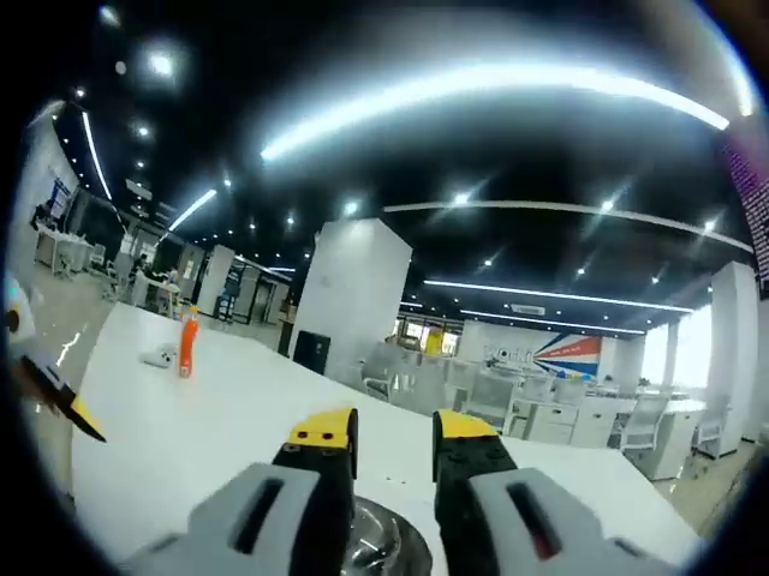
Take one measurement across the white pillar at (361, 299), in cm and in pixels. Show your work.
Actual size ≈ 144.1 cm
Opposite edges: (306, 284), (397, 310)
Apparent size = sqrt((397 - 306)^2 + (310 - 284)^2) = 95 px
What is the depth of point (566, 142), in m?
1.667
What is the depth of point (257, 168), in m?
2.997
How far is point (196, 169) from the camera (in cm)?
302.7
